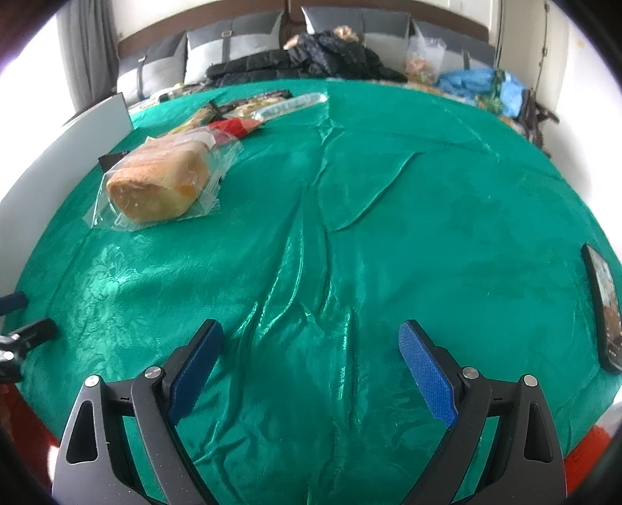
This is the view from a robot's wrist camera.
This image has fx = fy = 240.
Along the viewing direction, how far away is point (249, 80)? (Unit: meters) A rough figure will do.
approx. 0.74 meters
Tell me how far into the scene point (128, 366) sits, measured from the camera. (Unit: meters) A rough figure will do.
approx. 0.10 meters
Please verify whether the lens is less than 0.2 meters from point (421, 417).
yes
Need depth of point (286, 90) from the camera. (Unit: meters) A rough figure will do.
approx. 0.35 meters
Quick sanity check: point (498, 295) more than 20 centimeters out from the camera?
no
